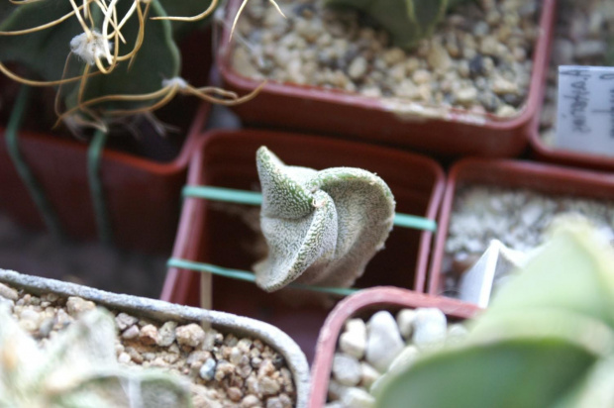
The green rubber band at 257,201 and the white speckled cactus at 320,223 are 50 millimeters apart.
The small stone at 382,341 and the red plastic pot at 239,237 are 84 millimeters apart.
The depth of the white speckled cactus at 320,223 is 197 millimeters.
Regardless of how they appear in the image, the bigger of the green rubber band at 257,201 and the small stone at 382,341 is the green rubber band.
The span of the white speckled cactus at 320,223 from edge to edge is 27 millimeters.
Measured across, the red plastic pot at 239,237 comes to 58 millimeters.
When the small stone at 382,341 and the green rubber band at 257,201 are compared by distance to the camera, the closer is the small stone.
